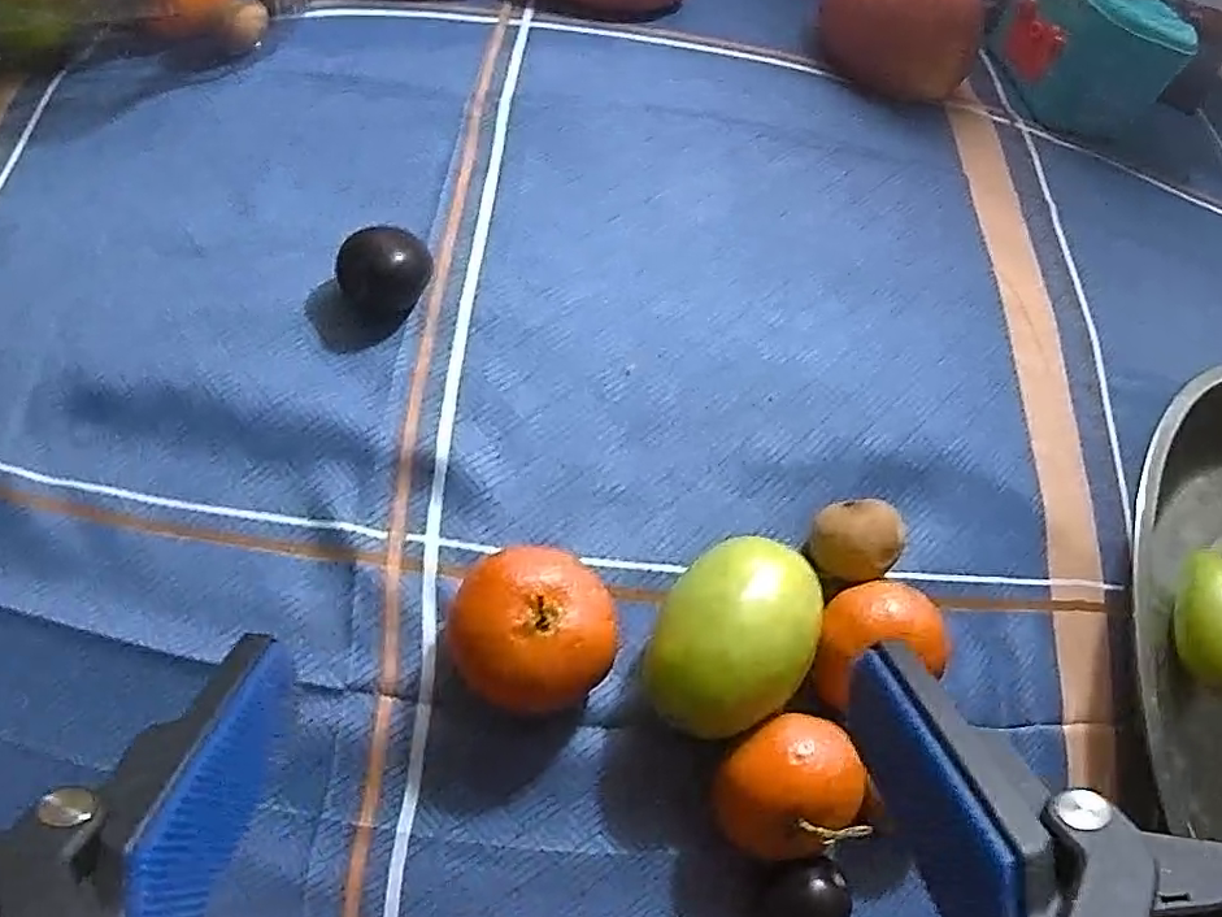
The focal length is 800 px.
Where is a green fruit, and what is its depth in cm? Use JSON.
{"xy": [735, 635], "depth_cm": 17.1}
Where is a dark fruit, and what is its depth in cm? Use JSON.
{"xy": [800, 912], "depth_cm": 15.6}
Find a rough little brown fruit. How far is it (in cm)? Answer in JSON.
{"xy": [859, 537], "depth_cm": 20.2}
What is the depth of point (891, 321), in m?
0.255
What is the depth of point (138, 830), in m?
0.063
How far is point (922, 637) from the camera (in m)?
0.179
